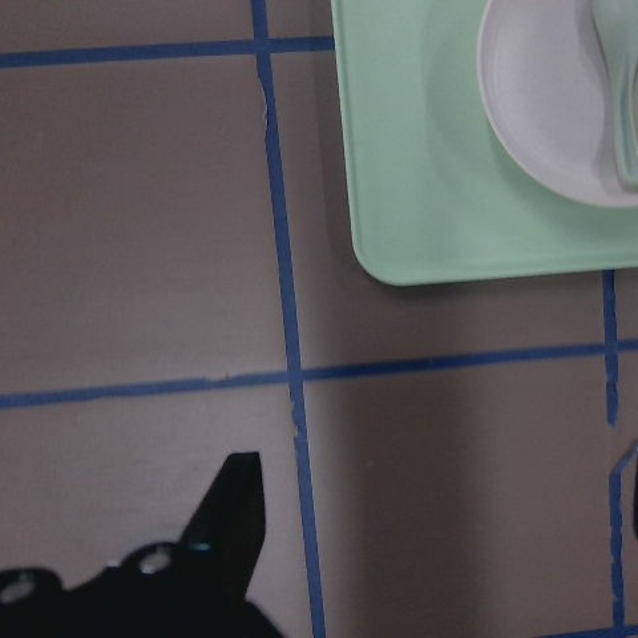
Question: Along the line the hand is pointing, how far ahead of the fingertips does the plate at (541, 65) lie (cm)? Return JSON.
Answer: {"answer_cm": 31.7}

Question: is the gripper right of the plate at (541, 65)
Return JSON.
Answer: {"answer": false}

